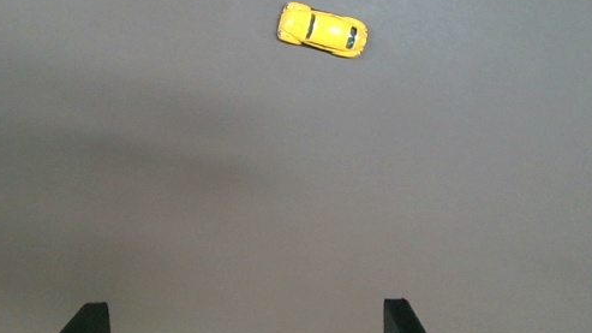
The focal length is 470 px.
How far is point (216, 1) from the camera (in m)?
0.563
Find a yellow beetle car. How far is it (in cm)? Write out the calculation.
Position in the image: (336, 34)
Edges: (280, 19), (365, 42)
Apparent size = √((365 − 280)² + (42 − 19)²) = 88 px
Actual size ≈ 10.5 cm
Distance from the camera = focal length × actual size ÷ apparent size = 470 × 10.5 ÷ 88 = 56.1 cm
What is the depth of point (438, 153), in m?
0.587
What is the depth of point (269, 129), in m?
0.590
